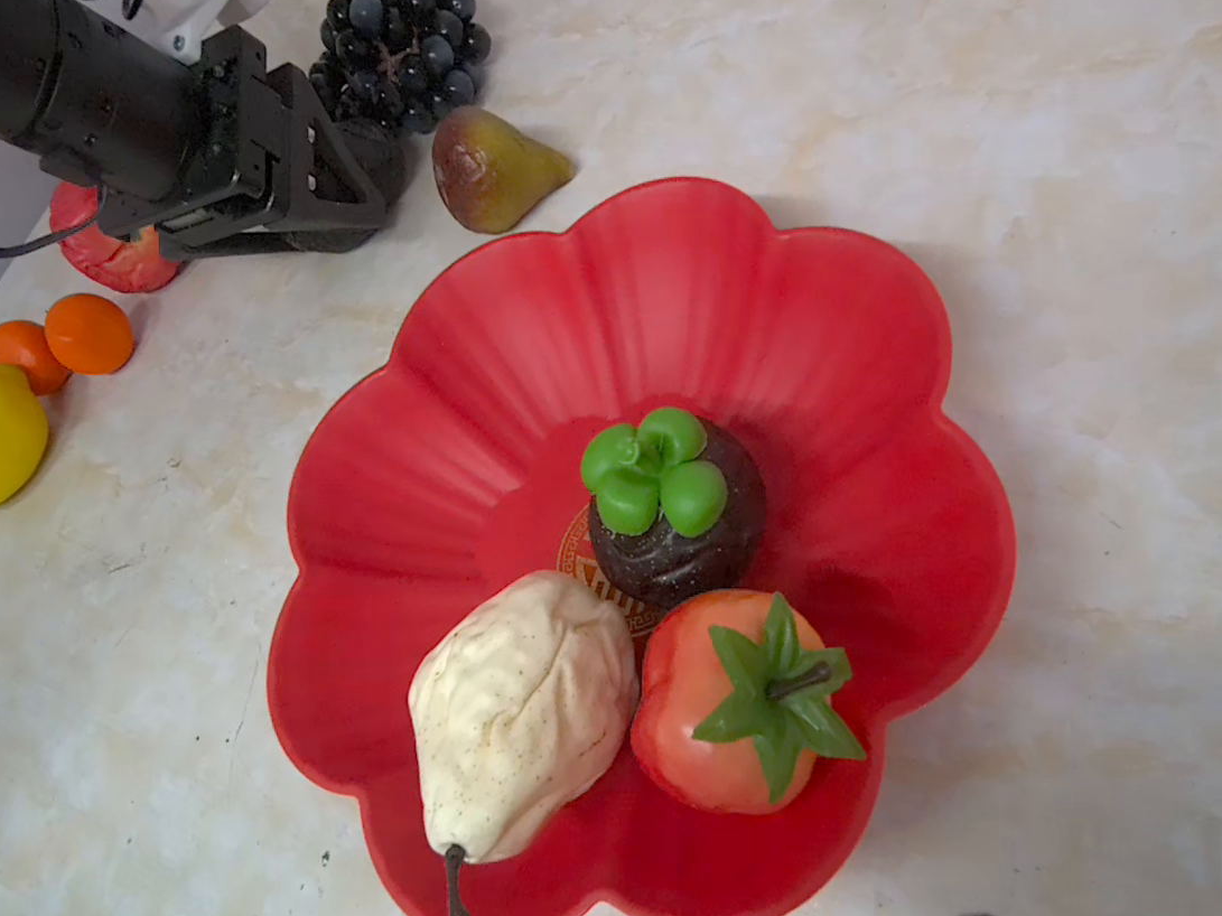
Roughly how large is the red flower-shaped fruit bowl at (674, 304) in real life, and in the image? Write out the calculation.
Physical span ~ 24.5 cm
Edges: (406, 912), (849, 232)
Apparent span = sqrt((849 - 406)**2 + (912 - 232)**2) = 812 px
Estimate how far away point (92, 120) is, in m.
0.29
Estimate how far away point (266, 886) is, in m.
0.30
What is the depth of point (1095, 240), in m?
0.28
